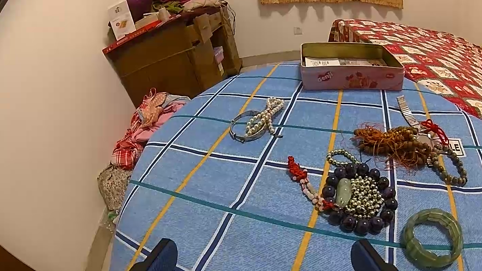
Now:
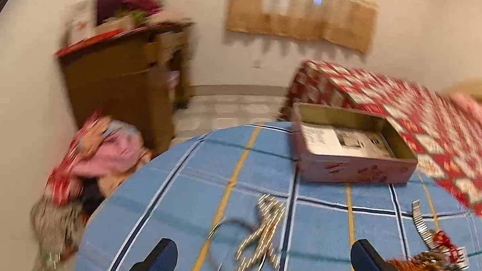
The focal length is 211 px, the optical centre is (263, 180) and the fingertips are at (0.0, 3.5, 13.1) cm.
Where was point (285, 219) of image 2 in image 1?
[286, 110]
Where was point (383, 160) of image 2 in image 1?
[367, 68]
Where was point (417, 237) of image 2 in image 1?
[403, 123]
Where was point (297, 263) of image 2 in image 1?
[289, 130]
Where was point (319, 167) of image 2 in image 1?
[312, 77]
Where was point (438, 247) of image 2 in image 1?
[425, 131]
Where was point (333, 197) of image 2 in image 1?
[326, 97]
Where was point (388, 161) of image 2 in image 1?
[372, 68]
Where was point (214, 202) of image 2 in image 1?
[238, 106]
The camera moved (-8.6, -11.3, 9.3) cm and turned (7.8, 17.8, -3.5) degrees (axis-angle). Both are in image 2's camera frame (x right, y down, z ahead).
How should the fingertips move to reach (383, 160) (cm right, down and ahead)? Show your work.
Match in image 1: (367, 68)
Lens distortion: too large to triangulate
Depth ≈ 26.3 cm
Right of the camera ≈ 17.0 cm
Down from the camera ≈ -2.8 cm
From the fingertips = (right, down, depth) - fingertips = (17.0, -2.8, 26.3) - (0.0, 3.5, 13.1) = (17.0, -6.3, 13.2) cm
If I closed now, would that point be between the fingertips? no
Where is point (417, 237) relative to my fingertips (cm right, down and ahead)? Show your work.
Match in image 1: (403, 123)
Lens distortion: too large to triangulate
Depth ≈ 22.4 cm
Right of the camera ≈ 21.1 cm
Down from the camera ≈ 7.8 cm
From the fingertips = (right, down, depth) - fingertips = (21.1, 7.8, 22.4) - (0.0, 3.5, 13.1) = (21.1, 4.3, 9.3) cm
If I closed now, would that point be between the fingertips? no
